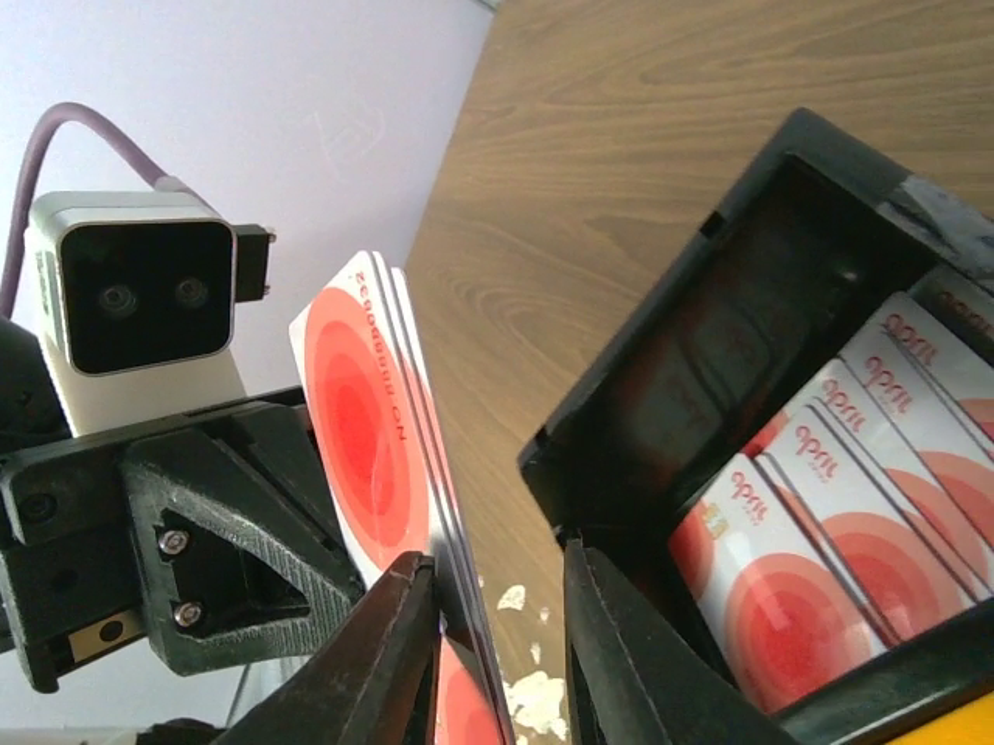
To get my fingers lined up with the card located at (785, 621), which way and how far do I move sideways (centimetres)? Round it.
9 cm right.
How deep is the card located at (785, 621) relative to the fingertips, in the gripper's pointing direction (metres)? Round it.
About 0.06 m.
